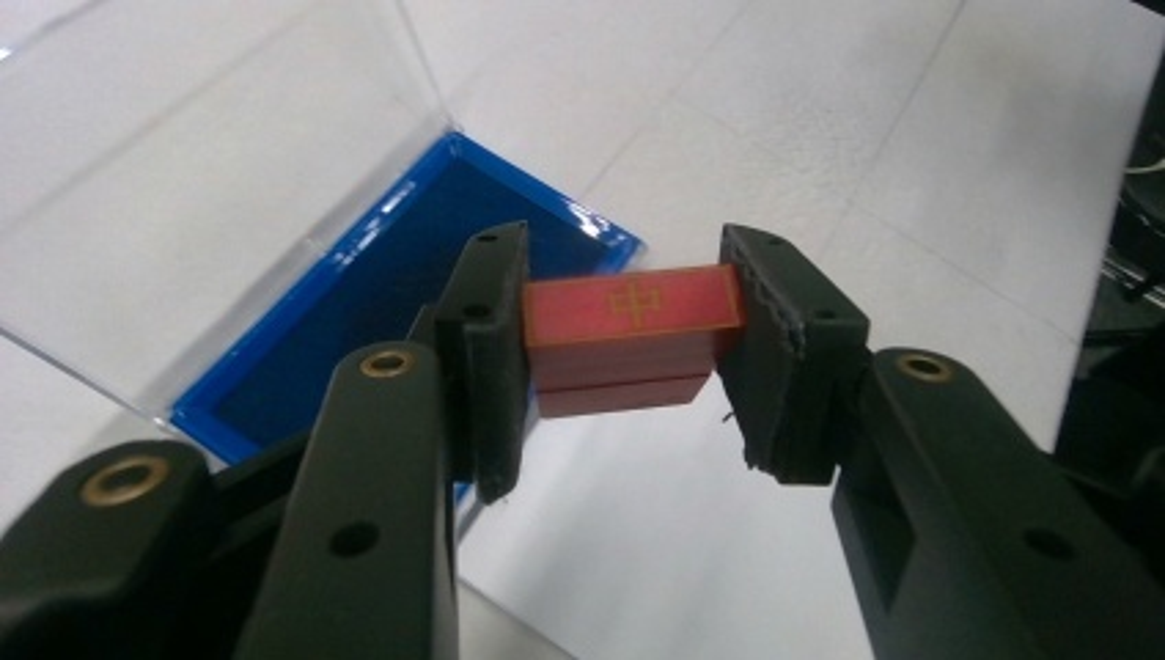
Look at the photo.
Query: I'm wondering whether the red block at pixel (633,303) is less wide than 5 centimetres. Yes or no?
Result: Yes
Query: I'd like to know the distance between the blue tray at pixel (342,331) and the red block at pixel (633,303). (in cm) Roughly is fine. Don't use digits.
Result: Twelve centimetres
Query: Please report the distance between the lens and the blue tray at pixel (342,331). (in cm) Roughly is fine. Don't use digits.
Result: Eighteen centimetres
